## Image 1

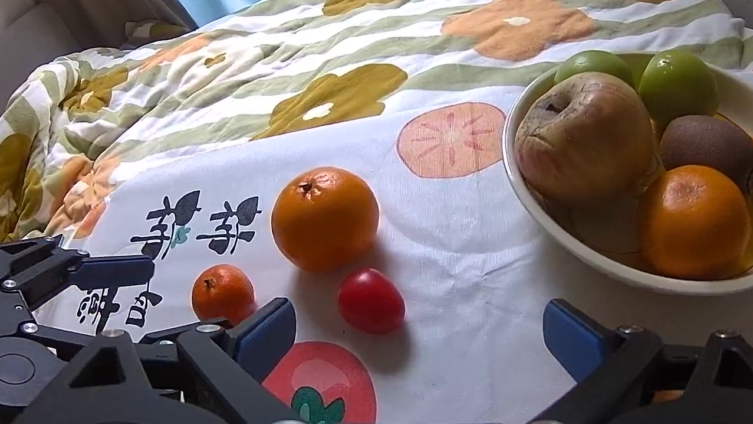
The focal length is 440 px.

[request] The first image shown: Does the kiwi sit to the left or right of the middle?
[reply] right
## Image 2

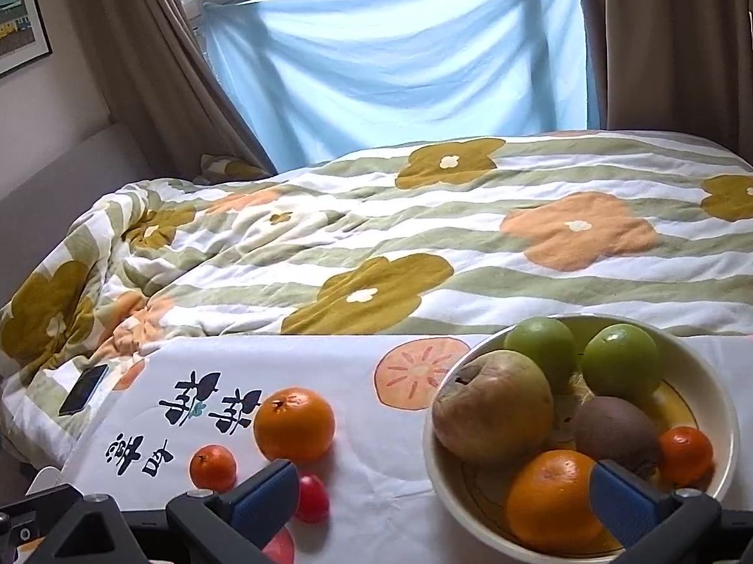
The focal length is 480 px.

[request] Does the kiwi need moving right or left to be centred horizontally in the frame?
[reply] left
